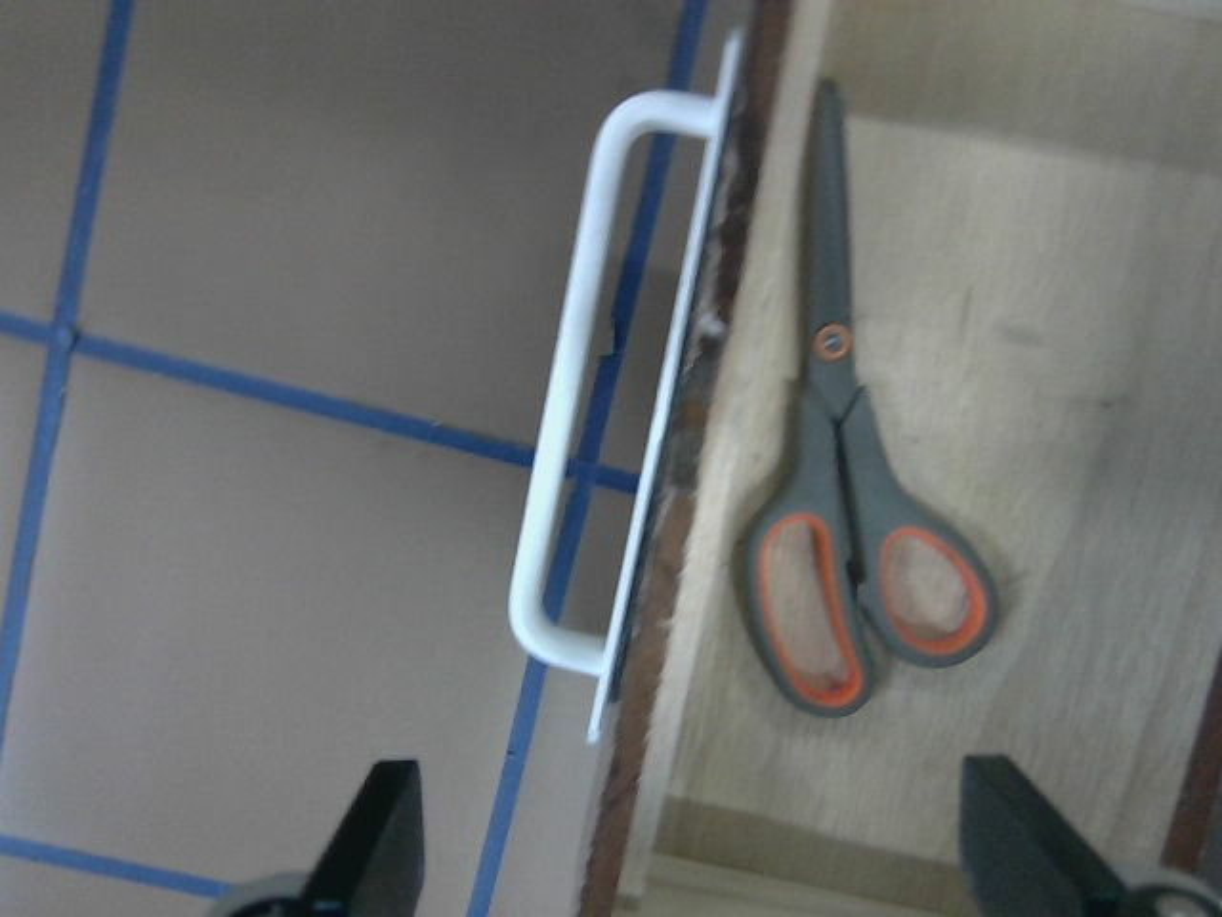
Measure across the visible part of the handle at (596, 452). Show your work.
Real size ≈ 16.6 cm
Endpoints: (554, 665), (668, 90)
Apparent size = sqrt((668 - 554)^2 + (665 - 90)^2) = 586 px
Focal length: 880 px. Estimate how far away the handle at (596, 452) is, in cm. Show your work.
Depth = focal length * real size / apparent size = 880 * 16.6 / 586 = 24.9 cm
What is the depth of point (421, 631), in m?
0.413
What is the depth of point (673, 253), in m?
0.398
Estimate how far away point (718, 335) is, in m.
0.221
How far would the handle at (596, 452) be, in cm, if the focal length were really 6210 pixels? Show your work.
Depth = focal length * real size / apparent size = 6210 * 16.6 / 586 = 175.9 cm
